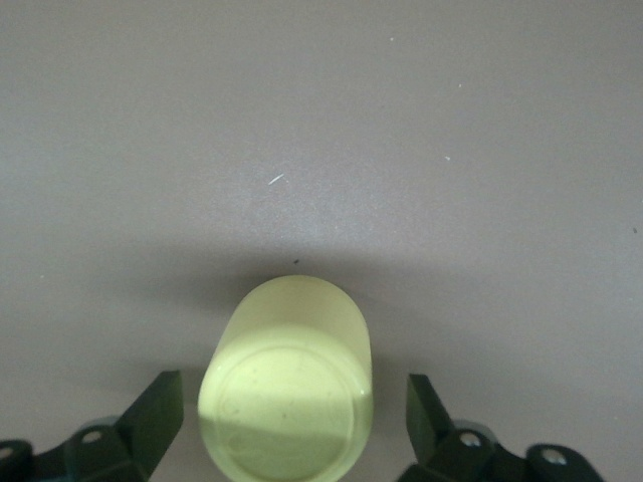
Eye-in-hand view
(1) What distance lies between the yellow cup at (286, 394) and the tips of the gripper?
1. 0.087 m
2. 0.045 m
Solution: 2.
